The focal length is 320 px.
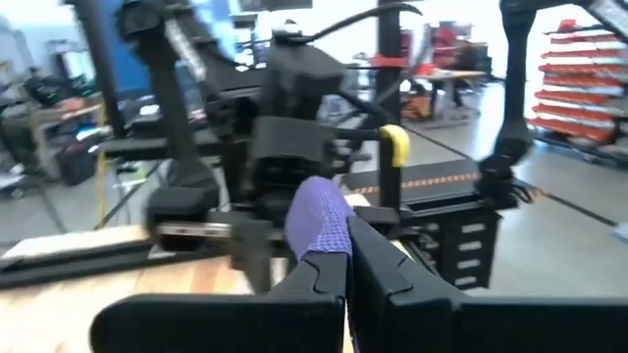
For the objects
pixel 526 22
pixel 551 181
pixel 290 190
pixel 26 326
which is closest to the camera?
pixel 290 190

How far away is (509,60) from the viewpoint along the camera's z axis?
584 mm

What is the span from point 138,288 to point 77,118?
427.8cm

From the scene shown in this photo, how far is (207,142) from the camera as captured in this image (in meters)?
0.545

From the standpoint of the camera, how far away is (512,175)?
62.2cm

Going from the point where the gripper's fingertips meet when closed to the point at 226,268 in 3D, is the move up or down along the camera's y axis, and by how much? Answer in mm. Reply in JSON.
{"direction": "down", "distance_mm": 134}

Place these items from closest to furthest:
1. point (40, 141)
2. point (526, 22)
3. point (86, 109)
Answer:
point (526, 22)
point (40, 141)
point (86, 109)

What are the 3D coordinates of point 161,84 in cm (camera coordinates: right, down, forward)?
(-23.3, -14.3, 47.6)

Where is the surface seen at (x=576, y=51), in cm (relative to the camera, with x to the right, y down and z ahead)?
(237.7, -117.3, 287.1)

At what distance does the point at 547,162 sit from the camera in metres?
2.829

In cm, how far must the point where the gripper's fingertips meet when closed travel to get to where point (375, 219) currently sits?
14.1

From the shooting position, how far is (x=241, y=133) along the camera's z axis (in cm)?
31.8

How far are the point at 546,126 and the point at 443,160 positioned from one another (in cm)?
107.5

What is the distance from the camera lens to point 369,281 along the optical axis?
0.073 meters

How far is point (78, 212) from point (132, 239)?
2.868 metres

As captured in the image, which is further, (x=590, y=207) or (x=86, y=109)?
(x=86, y=109)

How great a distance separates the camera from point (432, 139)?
3.713 m

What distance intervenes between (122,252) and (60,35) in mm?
4772

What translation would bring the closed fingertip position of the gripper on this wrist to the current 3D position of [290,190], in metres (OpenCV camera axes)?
(-0.030, -0.011, 0.136)

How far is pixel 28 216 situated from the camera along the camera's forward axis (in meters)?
2.849

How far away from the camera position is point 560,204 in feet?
7.039

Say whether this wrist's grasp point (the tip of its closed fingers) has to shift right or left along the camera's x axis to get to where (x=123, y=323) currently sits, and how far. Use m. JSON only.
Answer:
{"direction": "left", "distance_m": 0.031}

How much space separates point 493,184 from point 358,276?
0.647 m

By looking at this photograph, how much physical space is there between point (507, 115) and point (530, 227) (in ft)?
5.436

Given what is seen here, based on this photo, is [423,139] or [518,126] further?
[423,139]

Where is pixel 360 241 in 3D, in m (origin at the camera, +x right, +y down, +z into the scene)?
(0.012, 0.016, 0.084)

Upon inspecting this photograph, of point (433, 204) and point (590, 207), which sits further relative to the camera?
point (590, 207)
